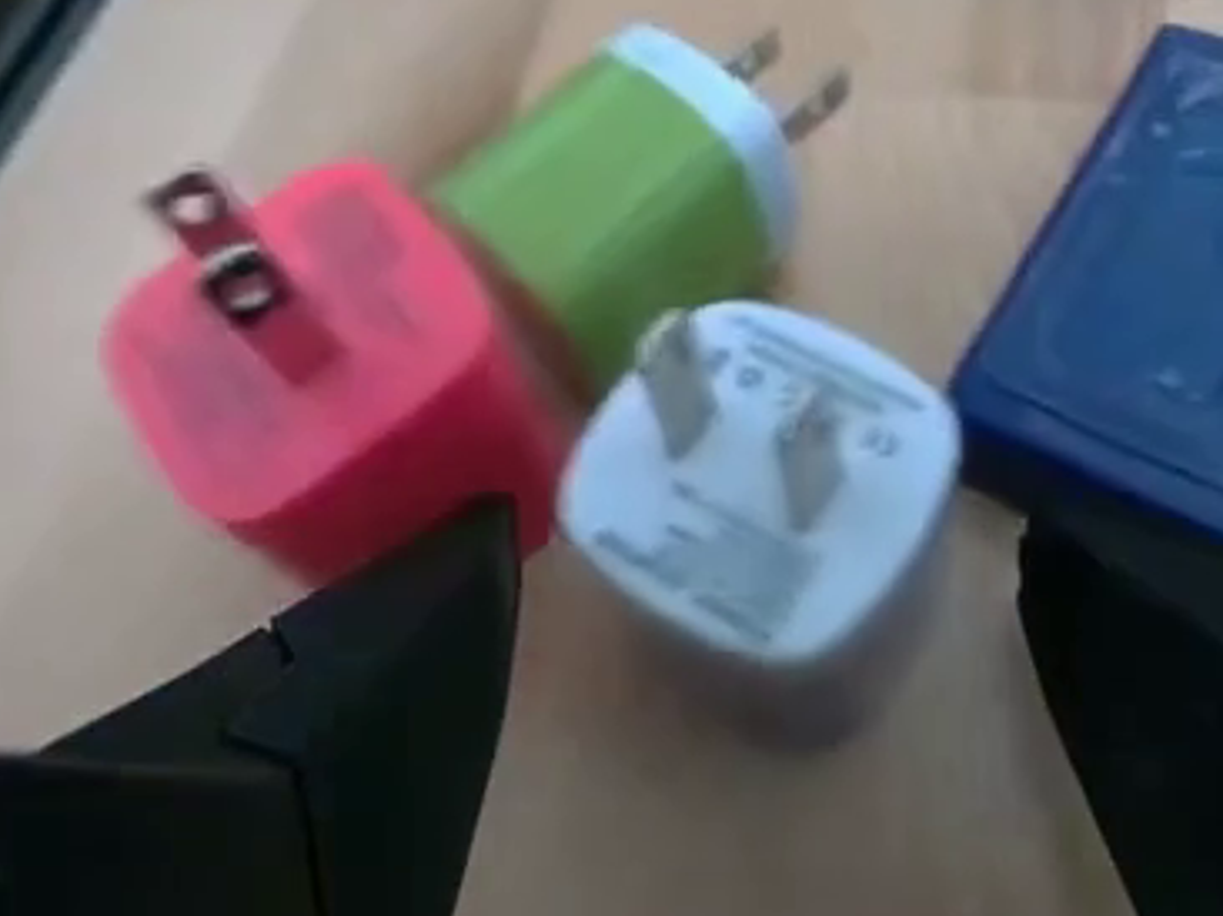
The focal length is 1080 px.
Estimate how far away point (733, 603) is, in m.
0.092
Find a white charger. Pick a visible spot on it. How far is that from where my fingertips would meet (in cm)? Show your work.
Where the fingertips would meet: pixel (767, 531), depth ≈ 10.9 cm
White charger: pixel (763, 519), depth ≈ 9.5 cm
Ahead = object depth − fingertip depth = 9.5 − 10.9 = -1.4 cm
Right of the fingertips ≈ -0.2 cm
Down from the fingertips ≈ -0.3 cm
Straight-line distance = √(ahead² + right² + down²) = √((-1.4)² + (-0.2)² + (-0.3)²) = 1.4 cm
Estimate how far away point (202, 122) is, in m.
0.183
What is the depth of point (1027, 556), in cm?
10.3
